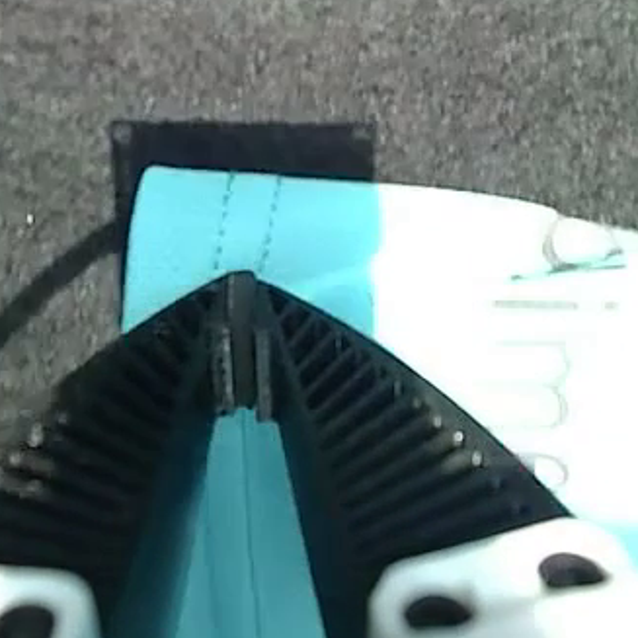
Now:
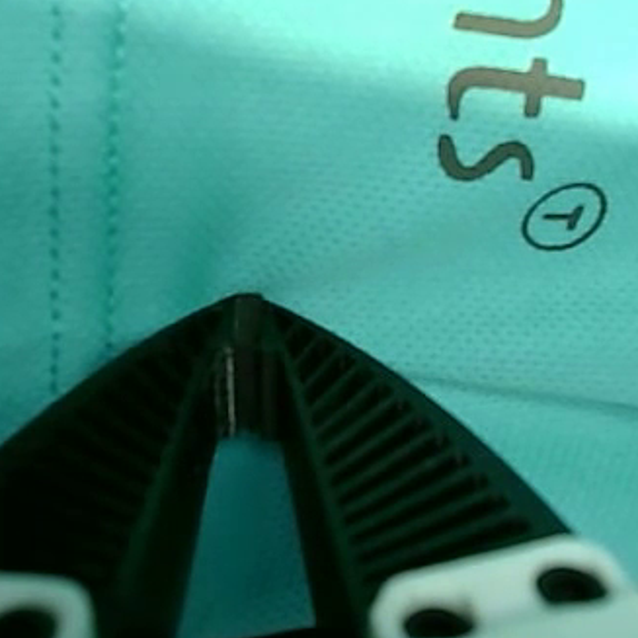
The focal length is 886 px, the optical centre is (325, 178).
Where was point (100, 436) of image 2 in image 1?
on the gripper
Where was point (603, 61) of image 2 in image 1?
hidden
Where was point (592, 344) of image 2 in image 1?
out of view
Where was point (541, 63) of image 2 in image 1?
hidden
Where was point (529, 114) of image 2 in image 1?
hidden
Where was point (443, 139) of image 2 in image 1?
hidden
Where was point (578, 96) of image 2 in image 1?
hidden
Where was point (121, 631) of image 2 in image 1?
on the gripper
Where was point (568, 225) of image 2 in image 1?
hidden
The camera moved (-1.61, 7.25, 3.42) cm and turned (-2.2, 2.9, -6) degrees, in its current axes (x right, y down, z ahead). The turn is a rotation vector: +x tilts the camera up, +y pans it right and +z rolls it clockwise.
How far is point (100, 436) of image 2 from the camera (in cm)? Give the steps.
Match in image 1: it moves with the camera, so can't triangulate
Estimated depth: about 9.9 cm
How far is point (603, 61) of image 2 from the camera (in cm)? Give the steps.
Match in image 1: hidden, so can't triangulate
Estimated depth: about 12.8 cm
